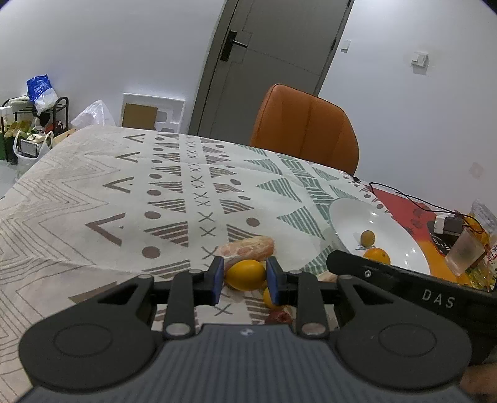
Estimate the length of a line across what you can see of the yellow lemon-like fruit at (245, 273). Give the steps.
Real size ≈ 2.1 cm
Opposite edges: (245, 259), (245, 291)
Size in pixels = 291 - 259 = 32 px
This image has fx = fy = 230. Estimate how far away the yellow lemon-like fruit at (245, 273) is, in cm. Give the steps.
Depth = focal length * real size / size in pixels = 230 * 2.1 / 32 = 15.1 cm
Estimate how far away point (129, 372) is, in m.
0.04
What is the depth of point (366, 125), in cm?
113.6
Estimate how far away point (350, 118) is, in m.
1.27
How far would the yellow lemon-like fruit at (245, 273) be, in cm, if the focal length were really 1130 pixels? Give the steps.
Depth = focal length * real size / size in pixels = 1130 * 2.1 / 32 = 74.2 cm
